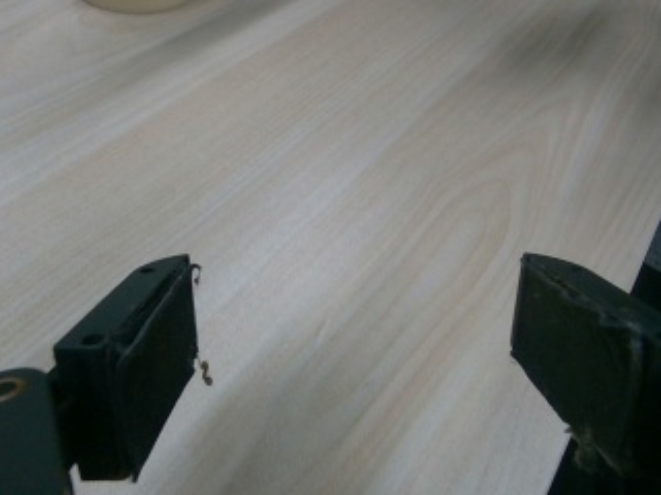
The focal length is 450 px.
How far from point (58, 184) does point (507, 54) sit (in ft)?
0.751

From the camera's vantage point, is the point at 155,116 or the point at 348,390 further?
the point at 155,116

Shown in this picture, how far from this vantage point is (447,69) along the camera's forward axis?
231mm

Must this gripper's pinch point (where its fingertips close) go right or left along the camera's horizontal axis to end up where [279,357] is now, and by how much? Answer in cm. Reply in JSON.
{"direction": "left", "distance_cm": 2.2}

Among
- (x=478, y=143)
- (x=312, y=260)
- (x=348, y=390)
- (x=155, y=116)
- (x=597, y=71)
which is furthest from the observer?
(x=597, y=71)

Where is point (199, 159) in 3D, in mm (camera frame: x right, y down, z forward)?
(-51, -34, 173)

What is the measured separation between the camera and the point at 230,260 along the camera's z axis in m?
0.151

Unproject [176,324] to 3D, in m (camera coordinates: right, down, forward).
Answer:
(-0.030, 0.015, 0.086)

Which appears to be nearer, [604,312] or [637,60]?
[604,312]

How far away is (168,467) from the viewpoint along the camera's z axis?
0.116m

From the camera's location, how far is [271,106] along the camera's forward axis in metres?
0.195

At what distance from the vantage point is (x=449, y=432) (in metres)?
0.133

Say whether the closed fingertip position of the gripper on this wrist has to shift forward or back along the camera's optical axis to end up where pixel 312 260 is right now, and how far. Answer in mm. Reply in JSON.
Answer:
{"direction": "forward", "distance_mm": 43}

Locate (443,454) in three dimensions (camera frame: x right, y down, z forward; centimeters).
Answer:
(3.2, 6.0, 12.9)

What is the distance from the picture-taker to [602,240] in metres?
0.184

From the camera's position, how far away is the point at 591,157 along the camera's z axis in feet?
0.693

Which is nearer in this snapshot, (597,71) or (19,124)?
(19,124)

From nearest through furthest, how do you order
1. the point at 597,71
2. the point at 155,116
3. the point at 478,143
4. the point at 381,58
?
1. the point at 155,116
2. the point at 478,143
3. the point at 381,58
4. the point at 597,71

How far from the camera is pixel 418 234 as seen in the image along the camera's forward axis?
0.171 metres

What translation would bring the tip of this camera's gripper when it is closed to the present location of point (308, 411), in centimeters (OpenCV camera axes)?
(-1.3, 4.0, 1.6)

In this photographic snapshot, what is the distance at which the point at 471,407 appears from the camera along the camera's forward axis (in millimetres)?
138

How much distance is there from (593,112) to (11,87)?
27.0cm

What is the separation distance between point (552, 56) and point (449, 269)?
16.6 cm

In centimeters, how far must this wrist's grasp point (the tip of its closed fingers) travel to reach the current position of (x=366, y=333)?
3.8

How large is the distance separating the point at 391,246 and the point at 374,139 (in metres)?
0.055

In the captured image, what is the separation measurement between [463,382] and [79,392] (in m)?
0.113

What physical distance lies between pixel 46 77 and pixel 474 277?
0.191 metres
